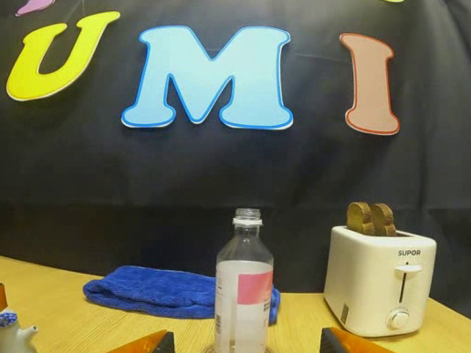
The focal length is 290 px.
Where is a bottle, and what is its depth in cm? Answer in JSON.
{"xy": [245, 265], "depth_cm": 26.9}
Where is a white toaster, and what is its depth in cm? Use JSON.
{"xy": [378, 277], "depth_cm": 33.6}
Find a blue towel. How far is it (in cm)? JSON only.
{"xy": [167, 293], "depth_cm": 45.0}
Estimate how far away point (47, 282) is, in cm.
47.7
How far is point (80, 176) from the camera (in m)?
0.54
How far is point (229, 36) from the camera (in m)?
0.56
